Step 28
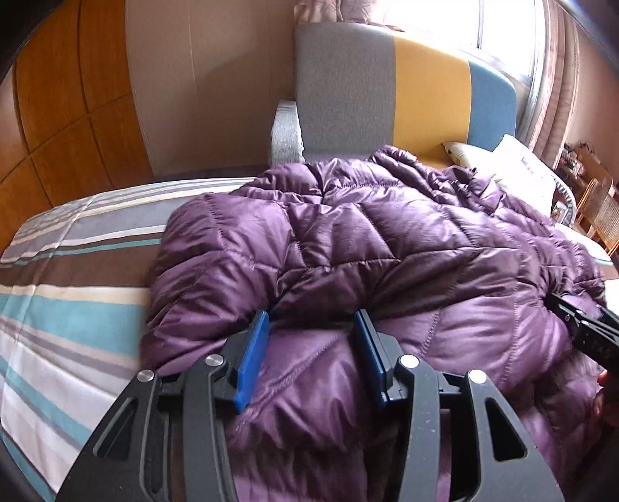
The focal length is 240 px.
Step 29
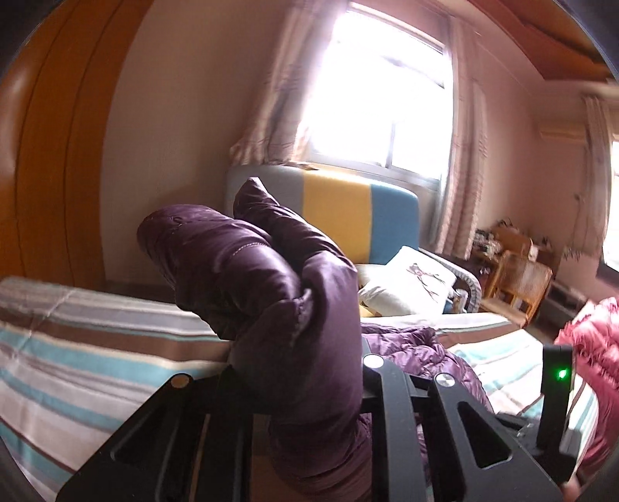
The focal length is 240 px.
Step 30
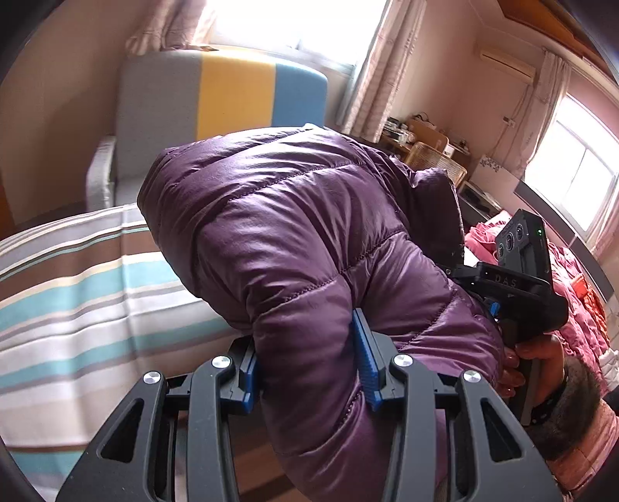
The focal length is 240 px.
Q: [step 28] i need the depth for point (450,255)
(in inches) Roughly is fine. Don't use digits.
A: Four inches.
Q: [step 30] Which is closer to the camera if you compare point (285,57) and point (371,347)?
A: Point (371,347).
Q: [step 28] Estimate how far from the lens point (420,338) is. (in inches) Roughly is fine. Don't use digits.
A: Four inches.
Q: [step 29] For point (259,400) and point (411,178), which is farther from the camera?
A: Point (411,178).
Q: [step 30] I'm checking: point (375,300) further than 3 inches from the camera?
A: Yep.
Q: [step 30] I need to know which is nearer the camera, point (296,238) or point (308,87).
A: Point (296,238).
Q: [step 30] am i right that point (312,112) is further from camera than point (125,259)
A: Yep.
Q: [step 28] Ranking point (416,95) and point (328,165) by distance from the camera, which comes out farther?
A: Point (416,95).
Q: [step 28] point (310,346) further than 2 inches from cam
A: Yep.
